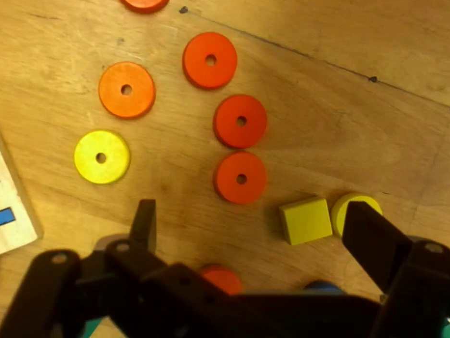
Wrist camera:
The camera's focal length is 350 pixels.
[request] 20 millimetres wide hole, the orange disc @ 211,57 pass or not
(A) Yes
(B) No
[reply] (B) No
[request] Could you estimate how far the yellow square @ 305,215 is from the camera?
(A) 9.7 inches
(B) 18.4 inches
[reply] (A) 9.7 inches
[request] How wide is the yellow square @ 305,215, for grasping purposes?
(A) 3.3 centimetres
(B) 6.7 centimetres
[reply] (A) 3.3 centimetres
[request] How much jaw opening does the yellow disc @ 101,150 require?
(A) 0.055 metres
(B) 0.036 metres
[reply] (B) 0.036 metres
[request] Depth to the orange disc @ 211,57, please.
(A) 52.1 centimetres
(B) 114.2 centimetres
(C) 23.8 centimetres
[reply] (C) 23.8 centimetres
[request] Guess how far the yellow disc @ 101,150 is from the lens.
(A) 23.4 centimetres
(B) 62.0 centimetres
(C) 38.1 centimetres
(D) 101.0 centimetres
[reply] (A) 23.4 centimetres
